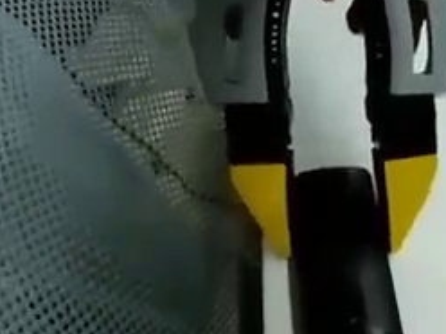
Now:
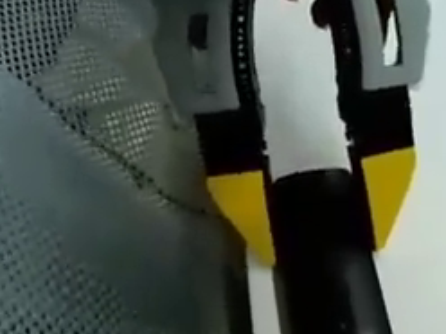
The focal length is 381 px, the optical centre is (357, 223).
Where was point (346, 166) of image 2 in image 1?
[368, 166]
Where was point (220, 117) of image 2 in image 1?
[248, 109]
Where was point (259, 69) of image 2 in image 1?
[290, 65]
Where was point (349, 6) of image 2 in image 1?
[383, 11]
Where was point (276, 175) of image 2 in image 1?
[298, 169]
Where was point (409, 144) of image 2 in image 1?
[431, 151]
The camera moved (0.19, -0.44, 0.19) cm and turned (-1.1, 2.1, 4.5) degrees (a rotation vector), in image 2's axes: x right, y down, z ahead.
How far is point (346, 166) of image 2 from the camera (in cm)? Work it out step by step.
In image 1: (368, 166)
Lens distortion: small
Corrected for the turn = (368, 166) rotated by (1.1, -2.1, -4.5) degrees = (349, 158)
Parallax in y = 158 - 166 = -8 px, too small to triangulate
Depth: about 19.1 cm
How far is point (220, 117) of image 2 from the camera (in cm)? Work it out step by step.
In image 1: (248, 109)
Lens distortion: too large to triangulate
Depth: about 12.3 cm
